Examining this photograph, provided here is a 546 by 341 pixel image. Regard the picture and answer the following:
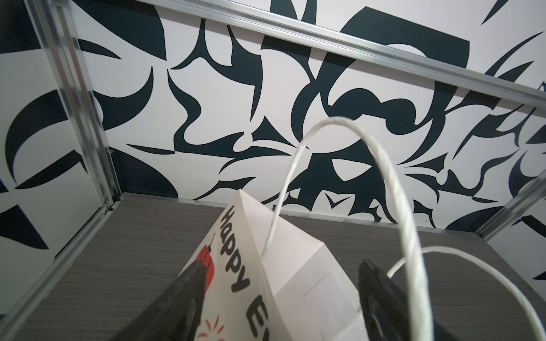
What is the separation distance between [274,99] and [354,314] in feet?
1.185

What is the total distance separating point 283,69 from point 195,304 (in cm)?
37.8

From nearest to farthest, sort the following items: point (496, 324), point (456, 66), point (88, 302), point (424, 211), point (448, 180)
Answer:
point (88, 302), point (456, 66), point (496, 324), point (448, 180), point (424, 211)

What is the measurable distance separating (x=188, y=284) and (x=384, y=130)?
50.3cm

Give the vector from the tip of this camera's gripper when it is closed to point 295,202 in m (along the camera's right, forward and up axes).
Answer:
(0.048, 0.472, -0.058)

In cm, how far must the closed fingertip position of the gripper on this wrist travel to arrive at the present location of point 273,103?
36.3

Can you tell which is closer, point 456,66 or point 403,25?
point 403,25

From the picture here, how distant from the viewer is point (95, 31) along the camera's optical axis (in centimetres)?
32.3

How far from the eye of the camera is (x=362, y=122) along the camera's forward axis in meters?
0.452

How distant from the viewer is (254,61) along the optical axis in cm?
36.6

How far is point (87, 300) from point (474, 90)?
78.6 centimetres

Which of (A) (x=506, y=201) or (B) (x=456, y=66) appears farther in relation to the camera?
(A) (x=506, y=201)

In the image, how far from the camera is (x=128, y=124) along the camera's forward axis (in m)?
0.413

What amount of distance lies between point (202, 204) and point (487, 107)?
29.57 inches

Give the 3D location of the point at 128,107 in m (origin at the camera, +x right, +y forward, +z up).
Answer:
(-0.315, 0.393, 0.108)

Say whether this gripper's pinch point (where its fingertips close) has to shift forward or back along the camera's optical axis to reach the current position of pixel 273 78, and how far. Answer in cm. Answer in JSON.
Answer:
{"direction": "forward", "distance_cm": 29.2}

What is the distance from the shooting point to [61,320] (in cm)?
27.9

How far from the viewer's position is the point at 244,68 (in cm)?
37.1

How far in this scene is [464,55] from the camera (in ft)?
1.262

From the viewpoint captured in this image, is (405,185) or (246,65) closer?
(246,65)

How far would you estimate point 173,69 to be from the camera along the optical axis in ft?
1.186

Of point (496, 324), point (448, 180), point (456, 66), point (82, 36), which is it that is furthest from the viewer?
point (448, 180)

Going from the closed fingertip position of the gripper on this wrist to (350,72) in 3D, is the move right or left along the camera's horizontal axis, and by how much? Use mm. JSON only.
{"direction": "right", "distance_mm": 146}

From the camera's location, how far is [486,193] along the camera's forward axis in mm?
608

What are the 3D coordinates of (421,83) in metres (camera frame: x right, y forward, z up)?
(0.306, 0.414, 0.162)

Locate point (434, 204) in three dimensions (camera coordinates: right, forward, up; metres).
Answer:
(0.501, 0.618, -0.126)

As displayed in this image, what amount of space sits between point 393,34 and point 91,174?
0.683 m
